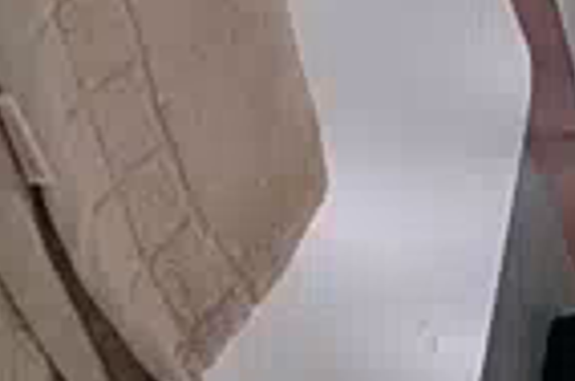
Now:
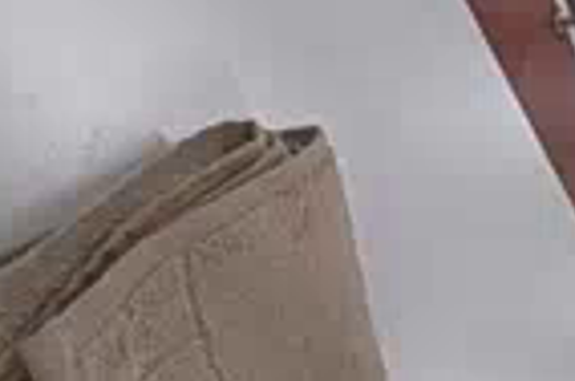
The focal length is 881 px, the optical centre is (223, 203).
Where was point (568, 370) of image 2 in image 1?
[467, 90]
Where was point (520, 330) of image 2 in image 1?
[425, 43]
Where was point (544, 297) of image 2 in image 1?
[450, 16]
